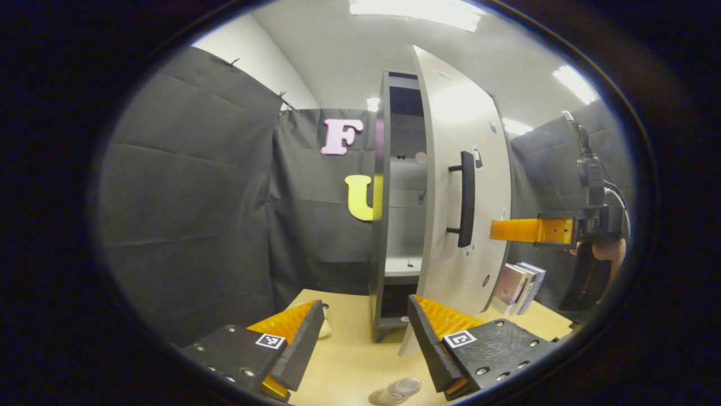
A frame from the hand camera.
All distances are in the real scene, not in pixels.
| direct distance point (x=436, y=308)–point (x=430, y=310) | 0.6 cm |
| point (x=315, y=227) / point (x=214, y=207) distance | 59.4 cm |
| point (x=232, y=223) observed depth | 77.6 cm |
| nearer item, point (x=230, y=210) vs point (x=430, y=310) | Point (x=430, y=310) |
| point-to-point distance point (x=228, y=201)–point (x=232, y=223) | 13.6 cm |
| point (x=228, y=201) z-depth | 75.9 cm |
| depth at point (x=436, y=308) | 10.9 cm |
